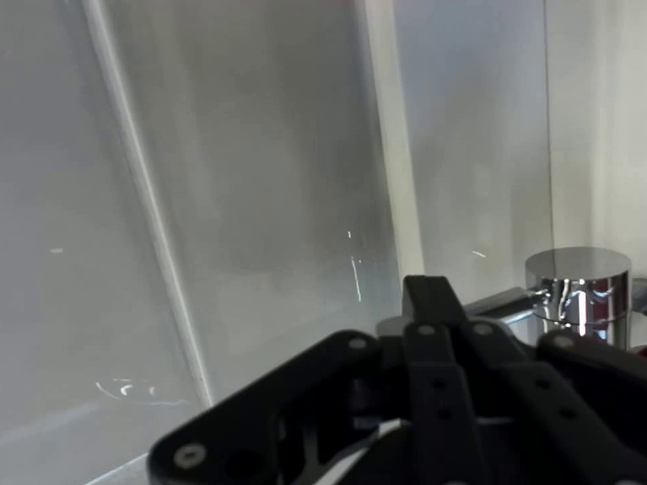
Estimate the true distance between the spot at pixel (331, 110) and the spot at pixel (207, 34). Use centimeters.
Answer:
roughly 5.6 cm
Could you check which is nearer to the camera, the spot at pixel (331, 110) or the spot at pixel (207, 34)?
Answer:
the spot at pixel (207, 34)
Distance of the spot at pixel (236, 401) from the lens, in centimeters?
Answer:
roughly 9.9 cm
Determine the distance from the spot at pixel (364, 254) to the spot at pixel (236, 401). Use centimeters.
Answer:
roughly 13.6 cm
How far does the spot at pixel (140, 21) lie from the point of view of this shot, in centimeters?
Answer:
roughly 15.9 cm
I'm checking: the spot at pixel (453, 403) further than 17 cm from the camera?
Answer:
no
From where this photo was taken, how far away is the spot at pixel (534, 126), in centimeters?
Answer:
roughly 25.3 cm
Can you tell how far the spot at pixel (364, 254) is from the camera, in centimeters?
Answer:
roughly 22.7 cm
